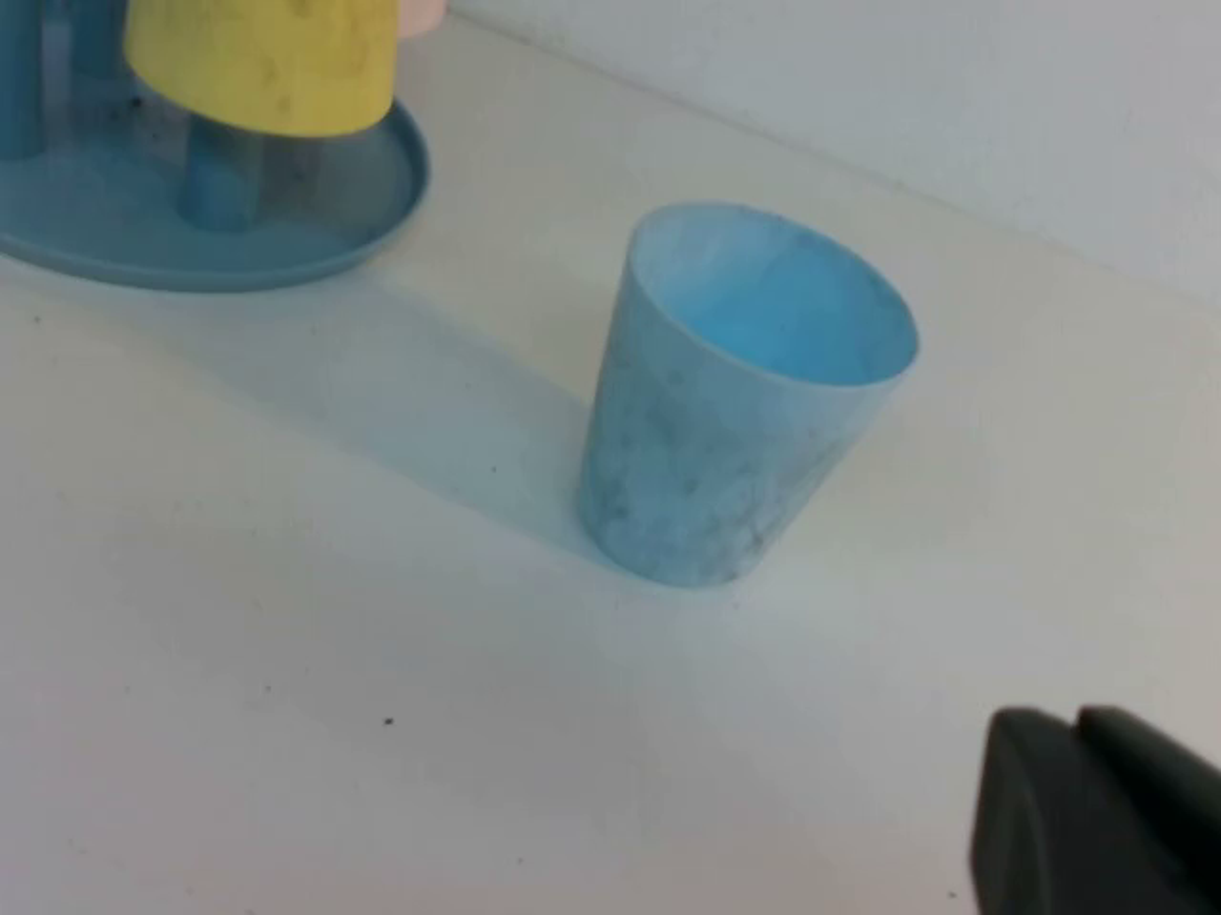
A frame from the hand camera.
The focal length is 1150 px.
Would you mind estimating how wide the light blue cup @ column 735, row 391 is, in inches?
I'd estimate 2.7 in.
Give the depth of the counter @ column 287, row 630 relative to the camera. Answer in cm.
Maybe 28.2 cm.
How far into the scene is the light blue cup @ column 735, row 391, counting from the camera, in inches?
The light blue cup @ column 735, row 391 sits about 10.8 in away.
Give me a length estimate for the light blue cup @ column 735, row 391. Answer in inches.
Around 4.2 in, longest side.
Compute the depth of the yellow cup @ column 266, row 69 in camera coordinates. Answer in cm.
It's about 31.4 cm away.
